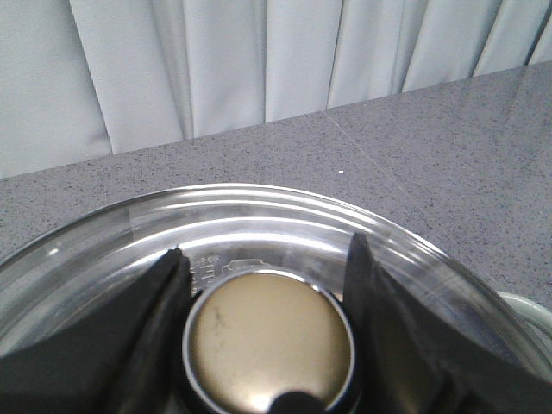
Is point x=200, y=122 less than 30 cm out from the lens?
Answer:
No.
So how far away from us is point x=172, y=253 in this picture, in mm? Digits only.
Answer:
116
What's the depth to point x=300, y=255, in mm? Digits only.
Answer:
215
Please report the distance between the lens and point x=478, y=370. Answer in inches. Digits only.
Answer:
2.9
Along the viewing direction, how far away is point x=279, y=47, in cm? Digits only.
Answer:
49.1
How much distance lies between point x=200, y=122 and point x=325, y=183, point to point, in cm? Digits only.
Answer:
17.1
